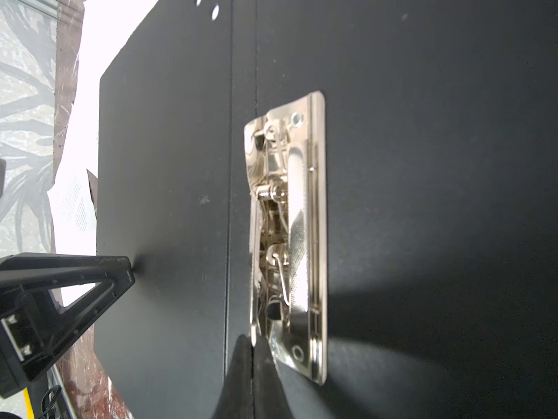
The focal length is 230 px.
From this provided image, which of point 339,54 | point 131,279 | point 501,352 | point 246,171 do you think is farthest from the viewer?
point 131,279

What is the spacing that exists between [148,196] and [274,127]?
0.128 m

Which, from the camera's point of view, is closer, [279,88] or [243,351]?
[243,351]

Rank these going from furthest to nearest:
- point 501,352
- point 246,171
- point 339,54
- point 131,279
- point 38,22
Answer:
point 38,22 → point 131,279 → point 246,171 → point 339,54 → point 501,352

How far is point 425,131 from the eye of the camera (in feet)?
0.240

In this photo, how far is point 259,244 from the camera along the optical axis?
0.105 metres

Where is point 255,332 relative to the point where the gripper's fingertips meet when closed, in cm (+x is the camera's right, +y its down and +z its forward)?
(0.2, 0.0, 1.3)

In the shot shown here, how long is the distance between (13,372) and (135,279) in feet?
0.274

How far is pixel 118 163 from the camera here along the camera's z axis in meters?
0.217

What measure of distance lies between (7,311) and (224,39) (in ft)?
0.618

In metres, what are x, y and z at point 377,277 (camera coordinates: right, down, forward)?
(0.030, 0.020, 0.080)

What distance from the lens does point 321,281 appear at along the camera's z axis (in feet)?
0.295

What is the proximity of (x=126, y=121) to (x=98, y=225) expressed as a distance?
12.5cm

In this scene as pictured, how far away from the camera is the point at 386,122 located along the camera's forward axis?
3.10 inches

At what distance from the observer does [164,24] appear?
16.7cm

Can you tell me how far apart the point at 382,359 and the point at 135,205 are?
0.197 metres

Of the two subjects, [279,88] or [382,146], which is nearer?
[382,146]

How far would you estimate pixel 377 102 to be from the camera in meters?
0.080

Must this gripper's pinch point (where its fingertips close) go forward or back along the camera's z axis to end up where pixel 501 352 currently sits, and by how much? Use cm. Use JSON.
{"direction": "back", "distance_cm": 2.9}

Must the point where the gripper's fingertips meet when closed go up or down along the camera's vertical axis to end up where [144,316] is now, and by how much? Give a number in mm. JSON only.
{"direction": "down", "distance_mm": 29}

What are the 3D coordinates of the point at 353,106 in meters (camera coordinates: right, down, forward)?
(0.024, -0.033, 0.085)

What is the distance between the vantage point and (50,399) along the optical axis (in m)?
0.357

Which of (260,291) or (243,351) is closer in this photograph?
(243,351)

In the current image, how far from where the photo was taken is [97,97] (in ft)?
0.882

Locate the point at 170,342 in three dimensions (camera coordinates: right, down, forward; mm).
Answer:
(-74, 84, 152)

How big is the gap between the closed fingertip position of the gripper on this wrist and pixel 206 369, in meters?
0.056

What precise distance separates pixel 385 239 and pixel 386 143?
0.028m
